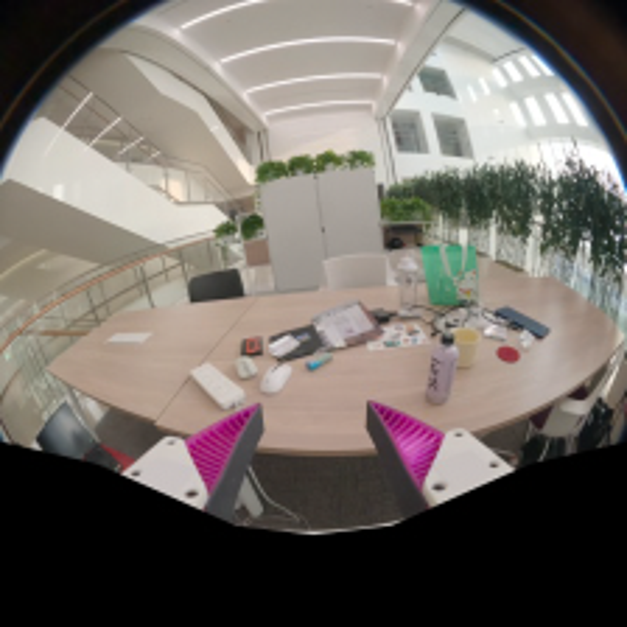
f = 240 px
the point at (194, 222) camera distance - 4.586 metres.
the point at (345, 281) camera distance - 1.452 metres.
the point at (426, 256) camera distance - 0.961 metres.
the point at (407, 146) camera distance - 5.824 metres.
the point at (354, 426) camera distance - 0.490 metres.
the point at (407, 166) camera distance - 5.963 metres.
